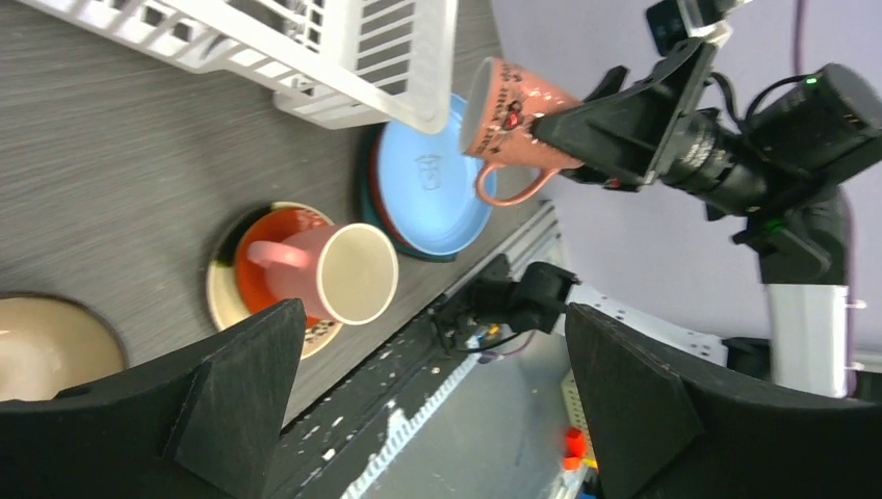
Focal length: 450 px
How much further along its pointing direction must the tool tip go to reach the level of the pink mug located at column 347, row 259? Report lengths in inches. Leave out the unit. 6.5
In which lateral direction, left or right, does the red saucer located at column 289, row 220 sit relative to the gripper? left
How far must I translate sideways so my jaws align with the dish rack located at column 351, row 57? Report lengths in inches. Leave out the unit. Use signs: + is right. -3.6
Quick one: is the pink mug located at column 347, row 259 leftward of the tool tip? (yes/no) yes
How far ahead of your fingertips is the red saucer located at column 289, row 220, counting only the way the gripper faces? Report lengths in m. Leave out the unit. 0.214
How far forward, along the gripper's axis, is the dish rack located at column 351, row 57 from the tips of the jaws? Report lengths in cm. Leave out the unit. 37.7
